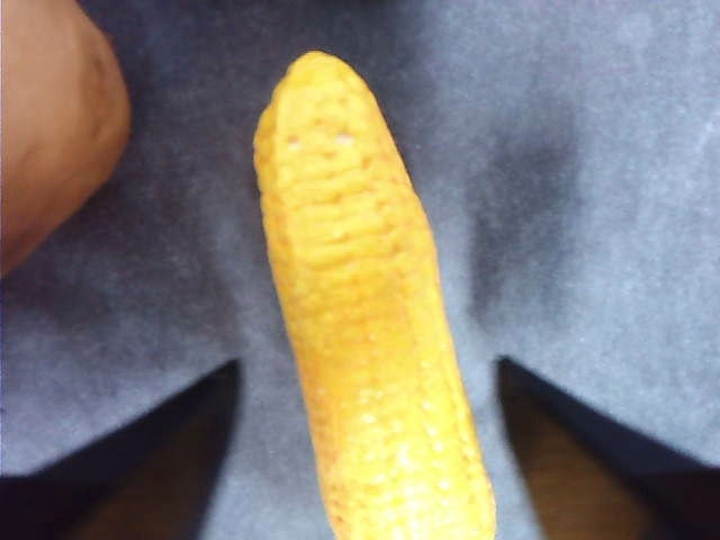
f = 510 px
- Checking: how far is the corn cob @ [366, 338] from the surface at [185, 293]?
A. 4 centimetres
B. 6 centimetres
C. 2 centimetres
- B
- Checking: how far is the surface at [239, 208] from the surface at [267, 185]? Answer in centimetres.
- 3 centimetres
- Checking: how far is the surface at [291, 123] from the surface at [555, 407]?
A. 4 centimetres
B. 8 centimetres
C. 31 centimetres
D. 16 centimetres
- B
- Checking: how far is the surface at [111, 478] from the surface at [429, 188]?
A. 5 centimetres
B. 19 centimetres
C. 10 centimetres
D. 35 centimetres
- C
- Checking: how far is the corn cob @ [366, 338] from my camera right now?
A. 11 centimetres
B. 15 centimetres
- A
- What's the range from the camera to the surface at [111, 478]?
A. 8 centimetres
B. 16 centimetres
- A
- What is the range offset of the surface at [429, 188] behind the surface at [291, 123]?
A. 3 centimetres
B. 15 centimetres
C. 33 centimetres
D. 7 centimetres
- A
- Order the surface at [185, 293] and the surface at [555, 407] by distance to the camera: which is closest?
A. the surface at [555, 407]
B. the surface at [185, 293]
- A
